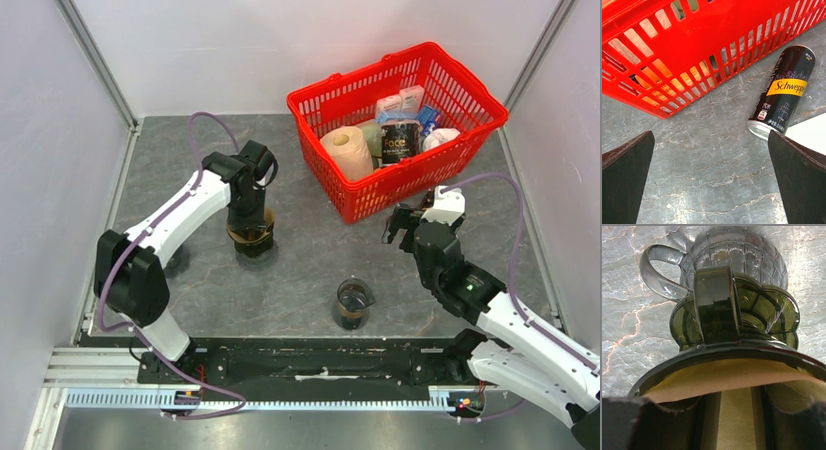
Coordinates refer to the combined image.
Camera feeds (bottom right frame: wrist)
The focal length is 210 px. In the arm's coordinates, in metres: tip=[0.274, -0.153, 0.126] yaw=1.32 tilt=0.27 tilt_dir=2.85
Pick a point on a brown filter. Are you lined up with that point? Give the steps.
Brown filter: pixel (733, 378)
Where the gripper would land: (735, 289)
Gap right in the image ~ -0.001 m
Gap up in the image ~ 0.052 m, after correcting for the viewing angle (in raw pixels, the point is below the landing spot)
Image right, in the arm's axes = (cos(yaw), sin(yaw)) = (cos(1.32), sin(1.32)) = (0.248, 0.969)
Image up, in the arm's axes = (-sin(yaw), cos(yaw)) = (-0.969, 0.248)
Move = gap right * image right + gap up * image up = -0.001 * (0.248, 0.969) + 0.052 * (-0.969, 0.248) = (-0.051, 0.012) m
New position = tip + move = (0.274, -0.153) + (-0.051, 0.012) = (0.223, -0.141) m
Length of the move = sqrt((-0.051)**2 + 0.012**2) = 0.052 m
Lined up (within 0.02 m)? 0.052 >= 0.02, so no
